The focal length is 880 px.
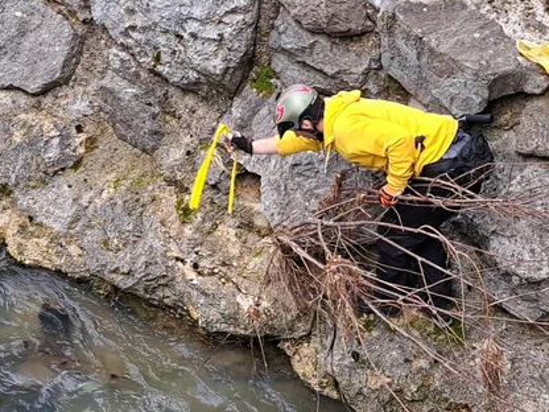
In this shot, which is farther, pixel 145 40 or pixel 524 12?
pixel 145 40

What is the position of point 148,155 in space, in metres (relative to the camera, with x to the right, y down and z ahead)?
(-0.94, -0.38, 6.61)

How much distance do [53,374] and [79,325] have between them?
0.45m

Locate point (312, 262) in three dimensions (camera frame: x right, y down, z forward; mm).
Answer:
(237, 353, 5557)

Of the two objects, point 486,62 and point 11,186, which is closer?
point 486,62

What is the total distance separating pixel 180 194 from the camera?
6.34m

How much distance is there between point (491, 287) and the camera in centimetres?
551

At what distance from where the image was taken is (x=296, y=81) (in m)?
6.05

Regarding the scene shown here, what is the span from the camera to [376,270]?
18.7ft

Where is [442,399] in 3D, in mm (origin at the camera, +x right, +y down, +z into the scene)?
(1028, 1180, 5373)

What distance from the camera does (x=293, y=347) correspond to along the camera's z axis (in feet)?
19.3

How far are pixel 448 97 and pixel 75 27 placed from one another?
3006 mm

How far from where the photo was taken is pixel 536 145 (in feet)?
17.3

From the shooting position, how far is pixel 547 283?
17.4 feet

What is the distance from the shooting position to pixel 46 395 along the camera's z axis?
571cm

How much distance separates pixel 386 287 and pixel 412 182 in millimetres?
825

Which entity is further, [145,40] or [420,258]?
[145,40]

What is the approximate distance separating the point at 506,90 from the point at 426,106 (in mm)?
517

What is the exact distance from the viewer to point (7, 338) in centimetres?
606

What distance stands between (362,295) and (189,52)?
2171mm

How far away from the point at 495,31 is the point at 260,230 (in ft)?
6.74
